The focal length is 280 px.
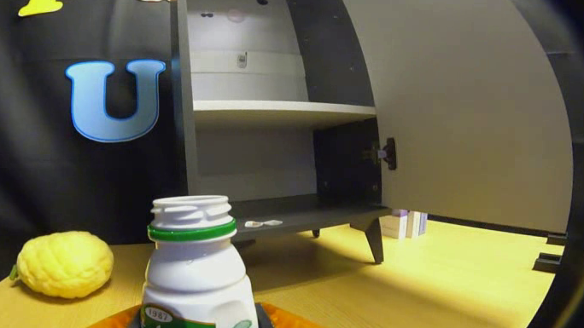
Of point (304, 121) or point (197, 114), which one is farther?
point (304, 121)

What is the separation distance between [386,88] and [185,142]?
37.5 centimetres

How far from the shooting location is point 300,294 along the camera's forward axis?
0.403 meters

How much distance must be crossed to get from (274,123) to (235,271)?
0.468 m

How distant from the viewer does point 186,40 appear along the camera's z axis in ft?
1.079

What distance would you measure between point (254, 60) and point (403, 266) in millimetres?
660

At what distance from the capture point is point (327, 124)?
2.025ft

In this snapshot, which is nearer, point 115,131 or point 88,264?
point 88,264

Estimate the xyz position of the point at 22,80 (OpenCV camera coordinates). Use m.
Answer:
(-0.780, -0.326, 0.491)

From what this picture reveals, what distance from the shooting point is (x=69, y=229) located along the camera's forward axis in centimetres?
57.2

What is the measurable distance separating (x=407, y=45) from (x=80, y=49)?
34.96 inches

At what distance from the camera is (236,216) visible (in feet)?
1.501

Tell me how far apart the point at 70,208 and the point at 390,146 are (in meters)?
0.827

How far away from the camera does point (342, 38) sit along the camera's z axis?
22.44 inches

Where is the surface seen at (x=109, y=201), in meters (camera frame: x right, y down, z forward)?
(-0.510, 0.122, 0.641)

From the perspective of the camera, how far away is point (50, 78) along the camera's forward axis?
0.547 m

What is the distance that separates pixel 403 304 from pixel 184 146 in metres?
0.418

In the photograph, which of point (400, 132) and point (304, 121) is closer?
point (400, 132)

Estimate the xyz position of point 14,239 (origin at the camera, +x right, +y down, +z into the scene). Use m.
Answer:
(-0.796, 0.262, 0.460)

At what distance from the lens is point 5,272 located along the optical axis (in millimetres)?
423

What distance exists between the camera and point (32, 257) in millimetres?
261
